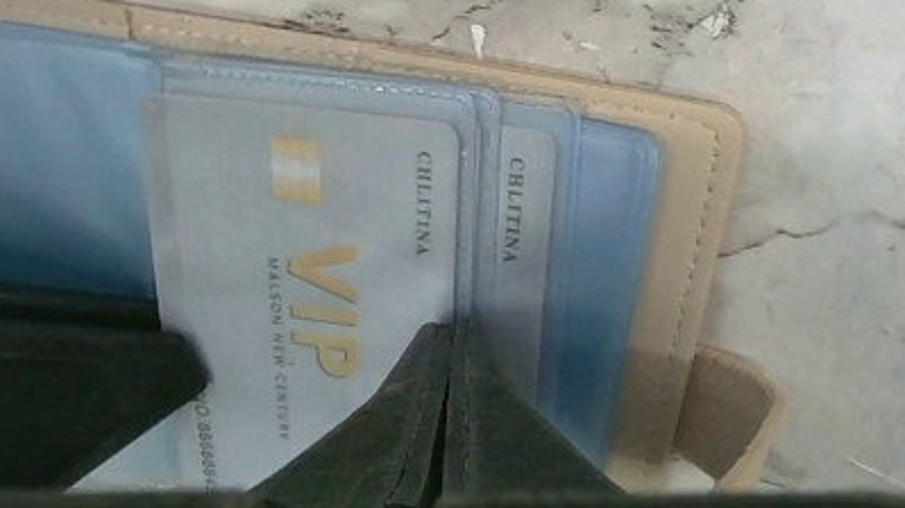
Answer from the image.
Q1. How far to the side of the end effector does the beige cover located at (x=722, y=432) lie?
a. left by 2 inches b. right by 2 inches
A1. b.

Q2. Does the pale VIP credit card located at (x=302, y=223) appear on the left or right relative to the tool tip?
a. right b. left
A2. b.

